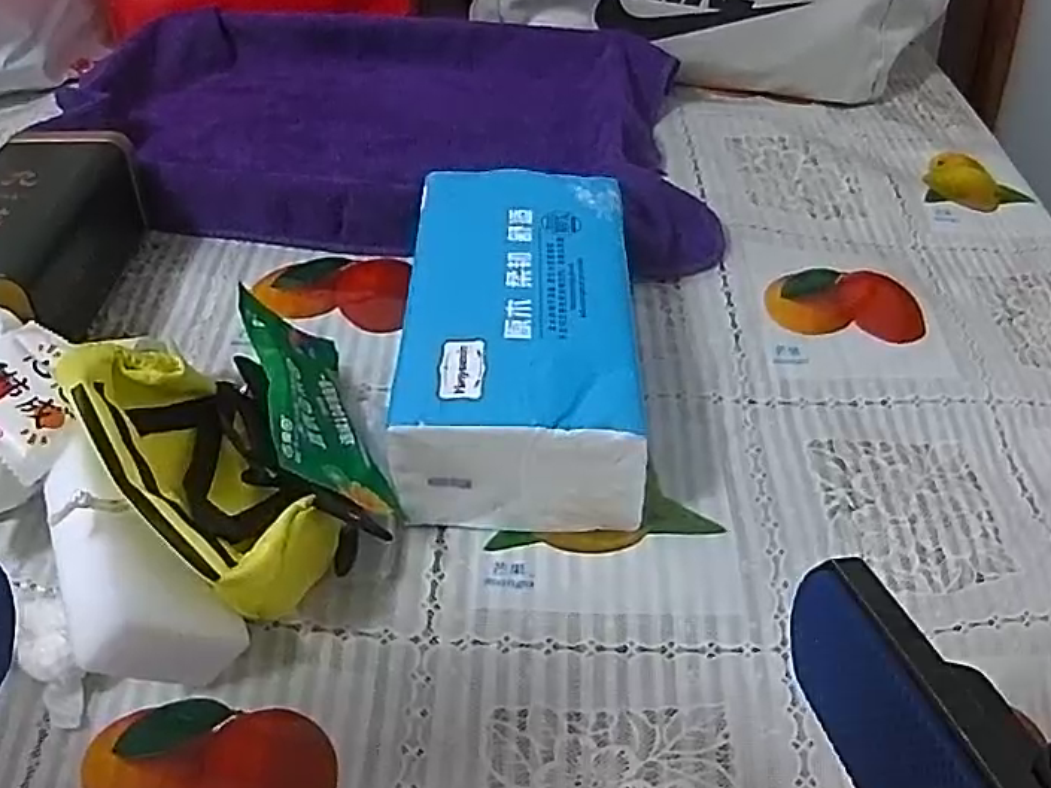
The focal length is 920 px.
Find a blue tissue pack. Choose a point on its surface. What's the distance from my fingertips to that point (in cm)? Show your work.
Where the fingertips would meet: pixel (412, 550), depth ≈ 12.9 cm
Blue tissue pack: pixel (513, 416), depth ≈ 29.7 cm
Forward = object depth - fingertip depth = 29.7 - 12.9 = 16.8 cm
Right of the fingertips ≈ 3.4 cm
Down from the fingertips ≈ 0.2 cm
Distance = √(forward² + right² + down²) = √(16.8² + 3.4² + 0.2²) = 17.1 cm
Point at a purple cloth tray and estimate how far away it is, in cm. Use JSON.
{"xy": [281, 127], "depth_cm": 56.1}
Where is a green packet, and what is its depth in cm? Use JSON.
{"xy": [322, 416], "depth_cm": 34.7}
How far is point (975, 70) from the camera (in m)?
0.700
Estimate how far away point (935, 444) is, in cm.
34.0
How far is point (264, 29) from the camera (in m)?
0.620
